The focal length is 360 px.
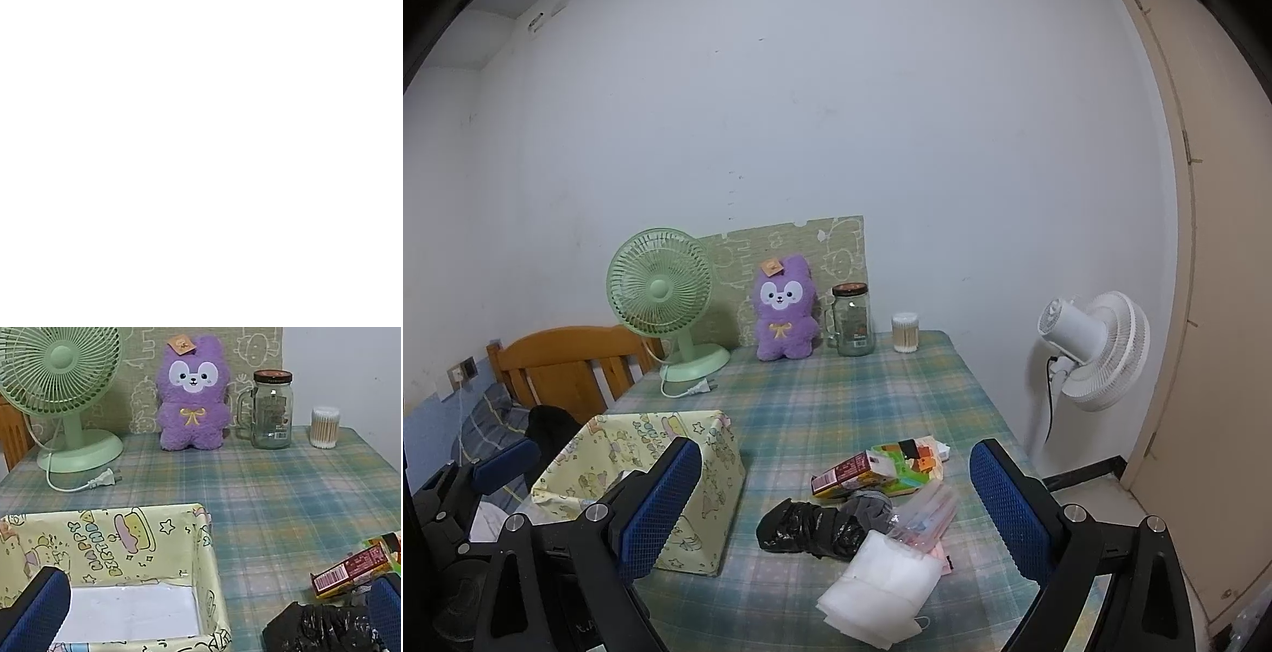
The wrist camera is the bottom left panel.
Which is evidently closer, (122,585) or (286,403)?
(122,585)

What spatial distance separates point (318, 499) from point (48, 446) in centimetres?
51.6

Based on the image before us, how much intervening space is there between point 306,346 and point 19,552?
2.149ft

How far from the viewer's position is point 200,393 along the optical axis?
2.091 ft

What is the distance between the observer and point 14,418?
2.281 feet

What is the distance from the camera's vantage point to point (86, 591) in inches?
13.54

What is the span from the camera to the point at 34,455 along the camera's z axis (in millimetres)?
691

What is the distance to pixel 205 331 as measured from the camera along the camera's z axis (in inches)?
26.55

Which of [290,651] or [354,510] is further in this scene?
[354,510]

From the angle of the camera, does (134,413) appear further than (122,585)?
Yes

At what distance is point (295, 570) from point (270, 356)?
1.603 ft

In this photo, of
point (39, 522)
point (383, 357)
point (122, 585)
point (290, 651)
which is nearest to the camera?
point (290, 651)

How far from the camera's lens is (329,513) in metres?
0.472

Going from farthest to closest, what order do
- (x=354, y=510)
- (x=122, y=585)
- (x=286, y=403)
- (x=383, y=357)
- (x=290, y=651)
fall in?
1. (x=383, y=357)
2. (x=286, y=403)
3. (x=354, y=510)
4. (x=122, y=585)
5. (x=290, y=651)

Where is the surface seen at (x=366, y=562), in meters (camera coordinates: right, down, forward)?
(0.144, 0.066, 0.287)

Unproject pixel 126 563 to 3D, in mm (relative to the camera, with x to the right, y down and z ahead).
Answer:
(-72, 71, 337)

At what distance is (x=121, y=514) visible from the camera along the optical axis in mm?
319

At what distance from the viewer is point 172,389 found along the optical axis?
2.120 feet

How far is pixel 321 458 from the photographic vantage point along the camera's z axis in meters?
0.626

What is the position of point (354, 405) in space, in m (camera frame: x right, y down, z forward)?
(0.351, -0.190, 0.755)

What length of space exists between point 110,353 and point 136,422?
9.35 inches

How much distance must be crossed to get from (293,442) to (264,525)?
0.288 metres

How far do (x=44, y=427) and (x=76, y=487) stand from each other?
0.911 ft
